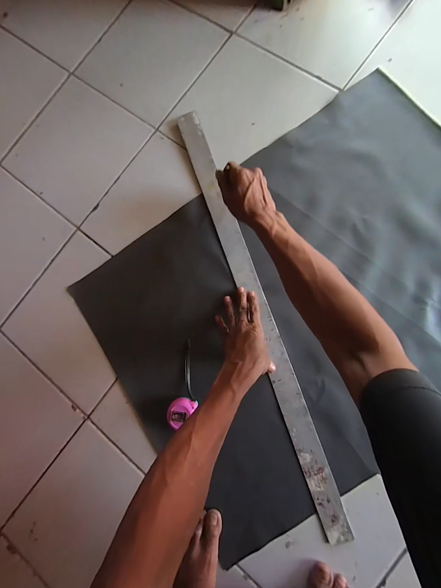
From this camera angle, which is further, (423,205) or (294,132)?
(294,132)

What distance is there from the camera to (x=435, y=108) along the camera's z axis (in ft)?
1.527

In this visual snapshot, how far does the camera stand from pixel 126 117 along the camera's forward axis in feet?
1.743

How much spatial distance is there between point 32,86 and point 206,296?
33.17 inches

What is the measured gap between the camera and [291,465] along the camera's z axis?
0.419 meters

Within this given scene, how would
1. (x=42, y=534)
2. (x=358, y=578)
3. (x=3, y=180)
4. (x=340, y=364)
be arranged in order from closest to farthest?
1. (x=340, y=364)
2. (x=358, y=578)
3. (x=42, y=534)
4. (x=3, y=180)

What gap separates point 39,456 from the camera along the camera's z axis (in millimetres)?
482

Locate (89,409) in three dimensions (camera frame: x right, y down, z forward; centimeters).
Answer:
(-28.0, 24.7, 47.9)

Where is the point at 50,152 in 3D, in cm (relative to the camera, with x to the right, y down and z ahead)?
(-41.0, -34.2, 54.1)

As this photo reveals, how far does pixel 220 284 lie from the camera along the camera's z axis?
47.3 centimetres

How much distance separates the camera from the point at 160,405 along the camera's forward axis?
0.447 m

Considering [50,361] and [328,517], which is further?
[50,361]

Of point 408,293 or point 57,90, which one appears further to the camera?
point 57,90

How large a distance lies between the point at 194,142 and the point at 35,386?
2.136 feet

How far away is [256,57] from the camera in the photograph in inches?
20.28

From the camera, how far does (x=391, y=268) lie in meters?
0.440

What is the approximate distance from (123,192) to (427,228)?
2.129 feet

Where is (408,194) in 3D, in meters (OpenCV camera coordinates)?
(0.371, -0.197, 0.440)

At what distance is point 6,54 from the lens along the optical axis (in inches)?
24.22

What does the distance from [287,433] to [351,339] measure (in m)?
0.280

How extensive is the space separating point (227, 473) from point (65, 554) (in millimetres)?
364

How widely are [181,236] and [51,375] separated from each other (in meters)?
0.419

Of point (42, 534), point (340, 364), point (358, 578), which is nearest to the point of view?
point (340, 364)
